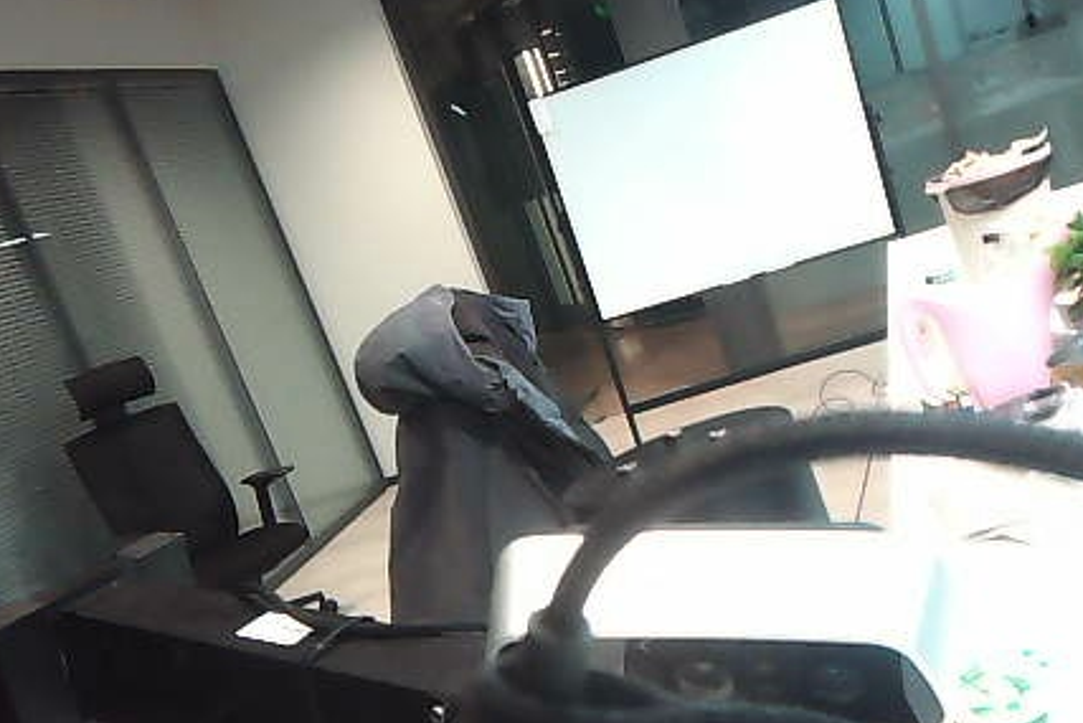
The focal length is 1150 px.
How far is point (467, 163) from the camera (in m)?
5.76
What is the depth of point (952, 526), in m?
1.33
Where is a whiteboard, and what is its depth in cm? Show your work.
Location: (711, 166)
Edges: (567, 203), (864, 116)
Apparent span = sqrt((864 - 567)^2 + (203 - 116)^2) = 309 px
True span ≈ 117.6 cm
Distance from the camera = focal length * true span / apparent span = 1150 * 117.6 / 309 = 437.7 cm
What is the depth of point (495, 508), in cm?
165.1
